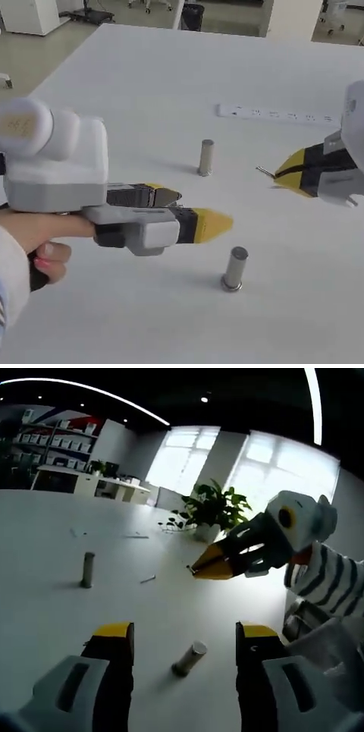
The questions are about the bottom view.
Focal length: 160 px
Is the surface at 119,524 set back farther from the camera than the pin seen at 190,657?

yes

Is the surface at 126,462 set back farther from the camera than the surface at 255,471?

yes

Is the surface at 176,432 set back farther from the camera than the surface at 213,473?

yes

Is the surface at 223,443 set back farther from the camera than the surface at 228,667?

yes

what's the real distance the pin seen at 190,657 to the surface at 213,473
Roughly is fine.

10ft

